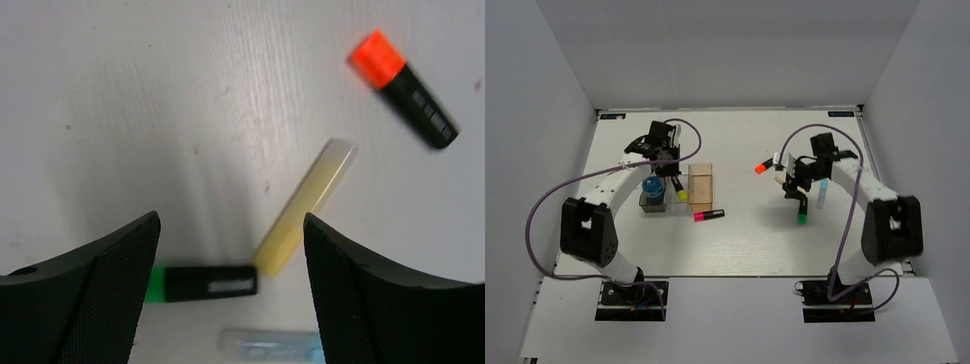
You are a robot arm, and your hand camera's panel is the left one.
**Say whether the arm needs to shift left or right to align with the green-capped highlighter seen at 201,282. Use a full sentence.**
With respect to the fingers, the green-capped highlighter seen at 201,282 is located on the left.

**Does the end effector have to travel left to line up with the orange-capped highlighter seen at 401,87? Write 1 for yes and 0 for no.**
0

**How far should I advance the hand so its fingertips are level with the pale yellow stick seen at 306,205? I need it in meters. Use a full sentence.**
The gripper's remaining advance to be level with the pale yellow stick seen at 306,205 is 0.049 m.

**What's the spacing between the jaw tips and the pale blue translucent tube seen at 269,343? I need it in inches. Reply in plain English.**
Straight-line range from the fingertips to the pale blue translucent tube seen at 269,343: 5.7 in.

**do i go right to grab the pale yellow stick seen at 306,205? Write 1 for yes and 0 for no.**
1

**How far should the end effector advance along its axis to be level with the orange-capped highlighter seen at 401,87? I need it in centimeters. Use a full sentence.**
Looking down the gripper's axis, the fingertips are behind the orange-capped highlighter seen at 401,87 by 11.2 cm.

